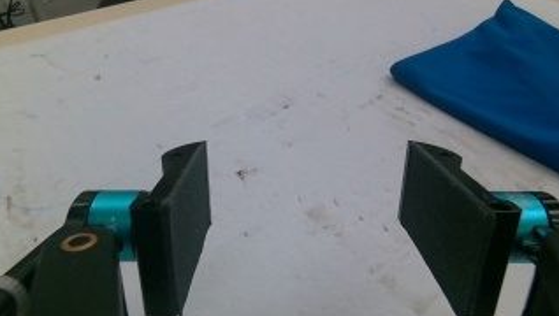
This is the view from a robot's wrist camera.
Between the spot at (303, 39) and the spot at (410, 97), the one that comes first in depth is the spot at (410, 97).
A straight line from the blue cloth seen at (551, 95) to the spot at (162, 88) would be 30.6 cm long.
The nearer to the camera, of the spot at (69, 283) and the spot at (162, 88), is the spot at (69, 283).
